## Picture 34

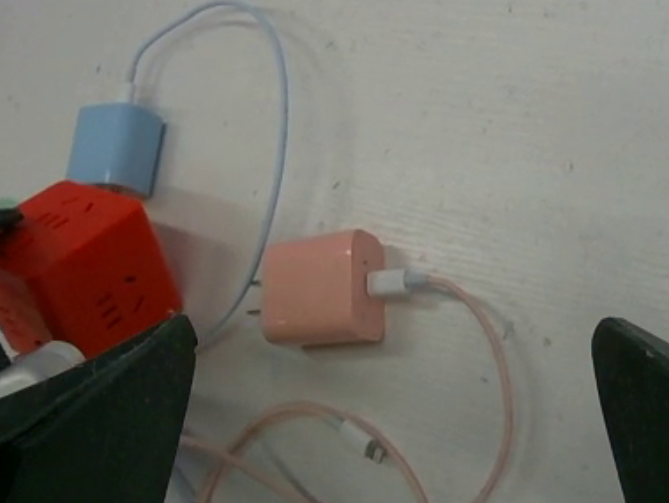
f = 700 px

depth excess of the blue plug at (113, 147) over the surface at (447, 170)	6.9 centimetres
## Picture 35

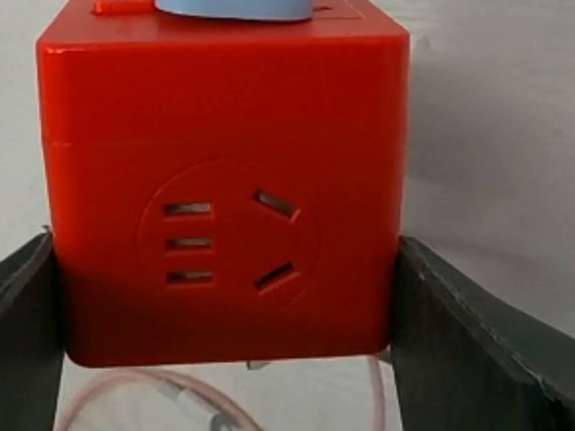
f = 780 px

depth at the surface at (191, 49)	11.4 centimetres
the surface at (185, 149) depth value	12.0 centimetres
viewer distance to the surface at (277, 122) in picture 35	12.1 centimetres
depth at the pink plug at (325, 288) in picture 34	26.4 centimetres
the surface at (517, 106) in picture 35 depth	20.1 centimetres
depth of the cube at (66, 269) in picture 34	28.1 centimetres
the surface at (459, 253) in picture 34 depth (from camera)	26.8 centimetres
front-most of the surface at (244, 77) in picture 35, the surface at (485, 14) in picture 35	The surface at (244, 77) in picture 35
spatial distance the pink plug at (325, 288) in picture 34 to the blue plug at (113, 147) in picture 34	14.8 centimetres
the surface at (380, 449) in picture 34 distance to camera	26.4 centimetres
